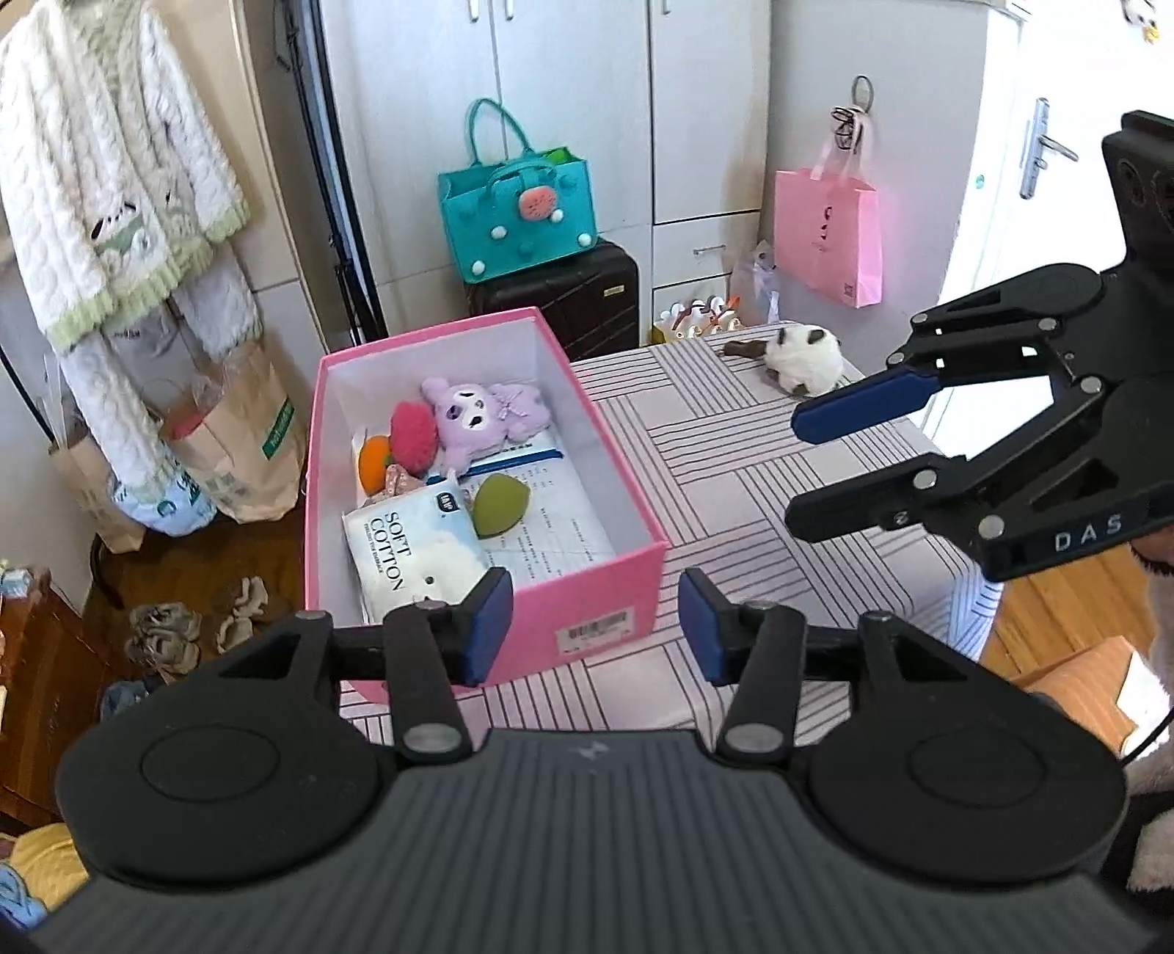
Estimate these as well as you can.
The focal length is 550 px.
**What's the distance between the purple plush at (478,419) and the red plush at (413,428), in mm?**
Roughly 58 mm.

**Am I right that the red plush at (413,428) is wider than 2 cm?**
Yes

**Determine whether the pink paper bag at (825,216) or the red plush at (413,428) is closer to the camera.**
The red plush, by the look of it.

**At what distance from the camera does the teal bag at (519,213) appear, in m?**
The teal bag at (519,213) sits about 0.973 m away.

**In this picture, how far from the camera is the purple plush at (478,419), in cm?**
Depth: 46.8 cm.

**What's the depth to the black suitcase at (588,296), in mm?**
Approximately 1098 mm.

